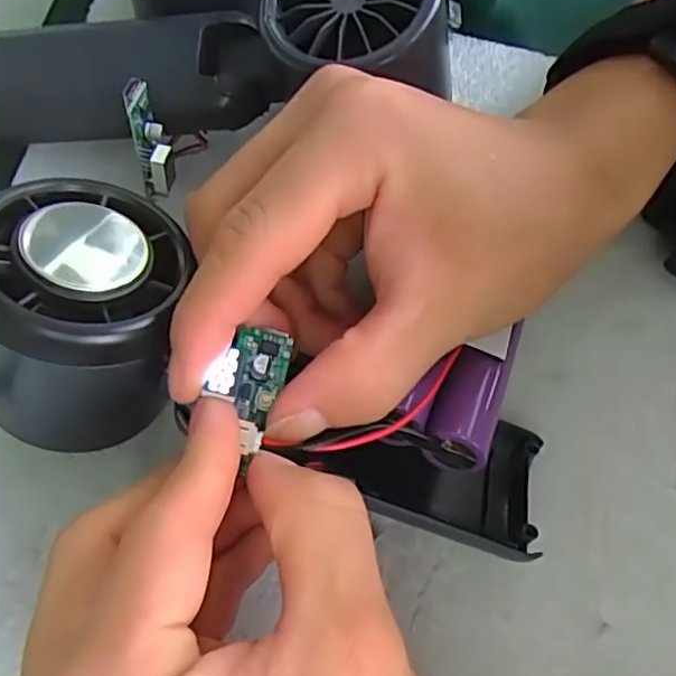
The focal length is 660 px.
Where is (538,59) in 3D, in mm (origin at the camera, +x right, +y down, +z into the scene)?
(79, -109, 268)

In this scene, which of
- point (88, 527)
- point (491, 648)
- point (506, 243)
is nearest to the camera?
point (88, 527)

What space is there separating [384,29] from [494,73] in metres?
0.089

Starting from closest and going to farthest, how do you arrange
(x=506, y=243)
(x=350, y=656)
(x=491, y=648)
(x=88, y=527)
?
(x=350, y=656) → (x=88, y=527) → (x=506, y=243) → (x=491, y=648)

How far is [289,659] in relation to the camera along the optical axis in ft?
0.373

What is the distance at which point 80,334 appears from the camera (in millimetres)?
147

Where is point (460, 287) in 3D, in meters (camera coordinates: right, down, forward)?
(0.029, -0.012, 0.161)

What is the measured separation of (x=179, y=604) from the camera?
113 millimetres

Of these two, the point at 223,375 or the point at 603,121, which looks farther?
the point at 603,121

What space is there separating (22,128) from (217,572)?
0.169 meters

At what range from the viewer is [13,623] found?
179 mm

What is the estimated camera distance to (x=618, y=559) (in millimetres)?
199

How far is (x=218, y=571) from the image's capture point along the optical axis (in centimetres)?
15.5

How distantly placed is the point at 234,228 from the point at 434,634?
12.7cm

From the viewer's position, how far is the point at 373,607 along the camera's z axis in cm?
12.4

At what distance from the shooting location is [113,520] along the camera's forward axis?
0.140m

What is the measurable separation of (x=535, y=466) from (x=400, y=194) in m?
0.099

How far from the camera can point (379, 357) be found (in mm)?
154

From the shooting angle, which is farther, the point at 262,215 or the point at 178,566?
the point at 262,215

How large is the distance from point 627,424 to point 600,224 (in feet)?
0.229

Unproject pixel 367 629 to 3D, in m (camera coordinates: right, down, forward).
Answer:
(0.005, 0.054, 0.121)

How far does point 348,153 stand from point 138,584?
0.097m

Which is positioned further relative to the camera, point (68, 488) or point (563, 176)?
point (68, 488)
